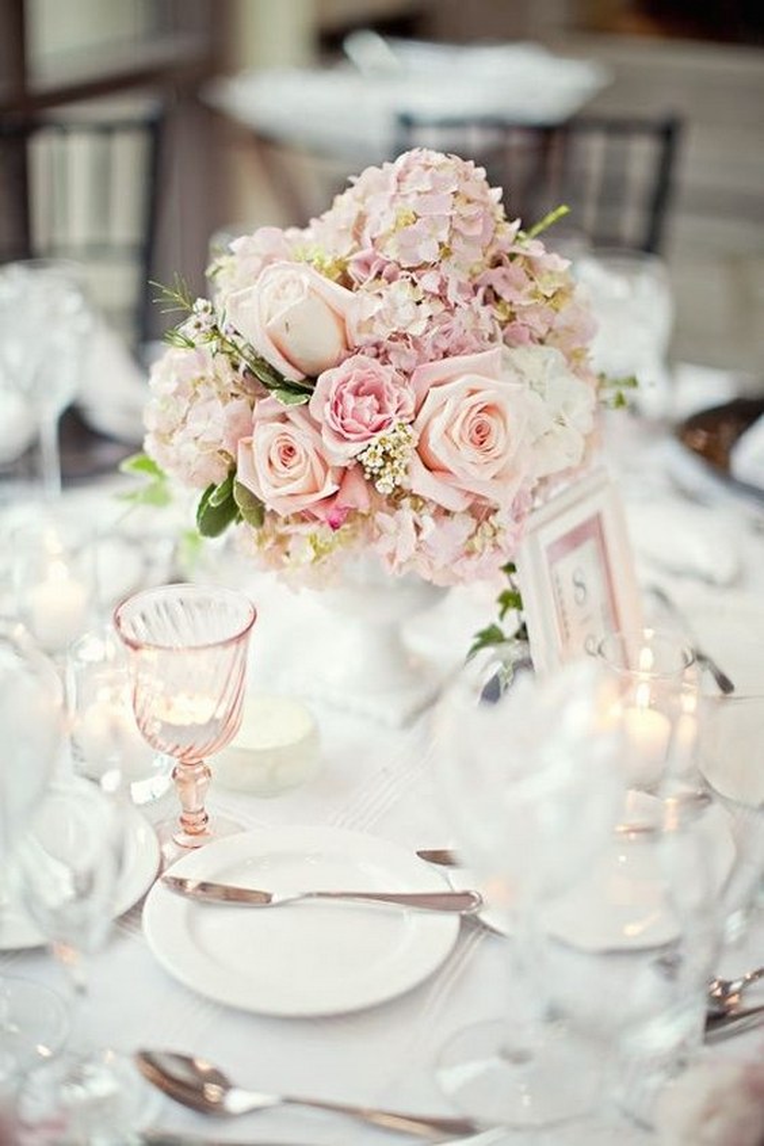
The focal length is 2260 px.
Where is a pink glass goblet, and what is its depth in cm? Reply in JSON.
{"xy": [187, 687], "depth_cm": 128.6}
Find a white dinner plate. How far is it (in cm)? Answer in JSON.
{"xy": [301, 931], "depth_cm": 124.1}
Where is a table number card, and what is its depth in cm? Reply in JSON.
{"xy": [577, 572], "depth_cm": 142.8}
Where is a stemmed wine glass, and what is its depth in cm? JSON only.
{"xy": [524, 864], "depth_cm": 106.5}
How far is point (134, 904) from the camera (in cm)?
126.9
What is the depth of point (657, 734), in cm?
127.9
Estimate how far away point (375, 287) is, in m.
1.32
